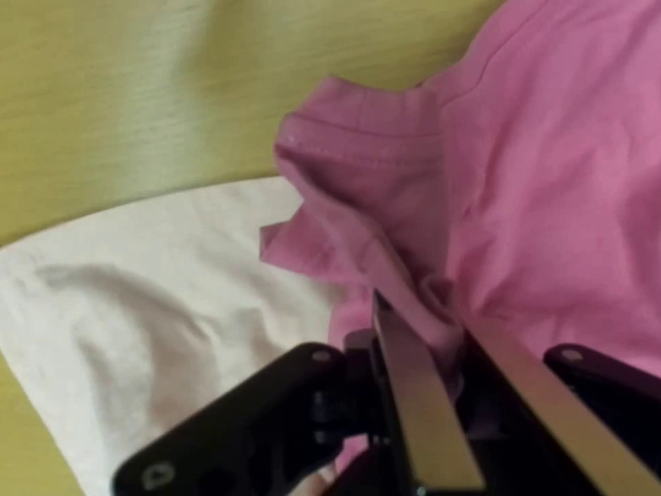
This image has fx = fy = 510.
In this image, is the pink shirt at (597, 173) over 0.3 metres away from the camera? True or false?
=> false
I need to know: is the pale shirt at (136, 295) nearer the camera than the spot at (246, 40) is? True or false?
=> false
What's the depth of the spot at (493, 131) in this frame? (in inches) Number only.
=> 8
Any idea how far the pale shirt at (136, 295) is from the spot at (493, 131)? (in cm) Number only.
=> 21
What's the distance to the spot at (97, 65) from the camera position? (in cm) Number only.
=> 26
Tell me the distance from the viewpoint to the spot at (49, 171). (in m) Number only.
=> 0.29
